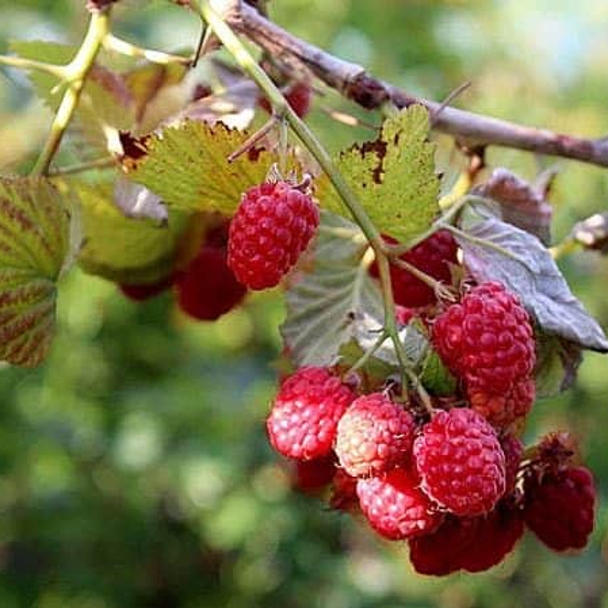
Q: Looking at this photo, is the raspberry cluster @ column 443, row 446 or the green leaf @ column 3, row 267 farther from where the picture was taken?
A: green leaf
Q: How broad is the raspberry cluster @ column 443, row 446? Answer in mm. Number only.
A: 66
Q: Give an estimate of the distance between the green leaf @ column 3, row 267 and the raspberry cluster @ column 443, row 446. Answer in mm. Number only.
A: 123
